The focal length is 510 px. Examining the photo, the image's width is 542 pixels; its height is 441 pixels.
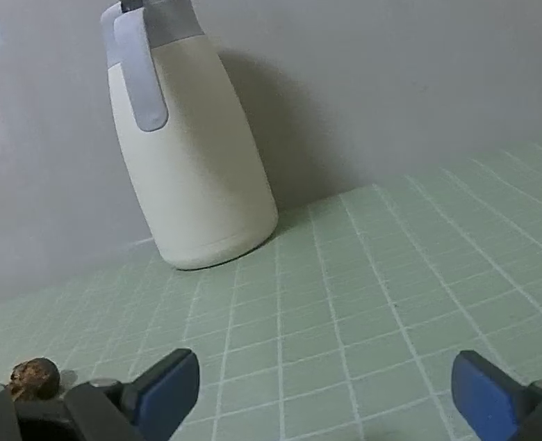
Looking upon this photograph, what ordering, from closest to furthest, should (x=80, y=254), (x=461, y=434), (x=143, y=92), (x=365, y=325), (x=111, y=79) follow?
(x=461, y=434), (x=365, y=325), (x=143, y=92), (x=111, y=79), (x=80, y=254)

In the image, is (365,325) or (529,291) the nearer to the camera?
(529,291)

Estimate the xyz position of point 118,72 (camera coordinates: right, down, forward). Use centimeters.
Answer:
(-14.8, -14.1, 46.8)

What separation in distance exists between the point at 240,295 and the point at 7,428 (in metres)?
0.346

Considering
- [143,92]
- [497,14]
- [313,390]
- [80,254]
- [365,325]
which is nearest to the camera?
[313,390]

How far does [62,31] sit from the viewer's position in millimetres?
573

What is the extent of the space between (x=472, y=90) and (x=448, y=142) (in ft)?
0.226

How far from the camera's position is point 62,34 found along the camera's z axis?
0.574 m

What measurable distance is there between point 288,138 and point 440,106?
0.183 metres

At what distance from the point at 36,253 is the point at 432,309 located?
0.548 meters

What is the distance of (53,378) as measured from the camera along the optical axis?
34.7 centimetres

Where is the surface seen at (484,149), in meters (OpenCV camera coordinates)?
(0.256, -0.088, 0.582)

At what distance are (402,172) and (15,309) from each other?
1.653 ft

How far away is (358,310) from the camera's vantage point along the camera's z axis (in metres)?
0.333

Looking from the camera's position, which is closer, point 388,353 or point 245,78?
point 388,353

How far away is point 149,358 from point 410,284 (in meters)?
0.195

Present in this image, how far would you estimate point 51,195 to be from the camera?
2.069ft

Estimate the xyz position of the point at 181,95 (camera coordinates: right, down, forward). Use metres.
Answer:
(-0.082, -0.112, 0.454)

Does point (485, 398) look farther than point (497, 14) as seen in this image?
No

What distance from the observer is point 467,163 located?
0.559 m

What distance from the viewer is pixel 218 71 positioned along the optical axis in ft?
1.596

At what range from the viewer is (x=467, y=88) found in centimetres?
56.4

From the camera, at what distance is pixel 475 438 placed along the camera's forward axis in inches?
7.48
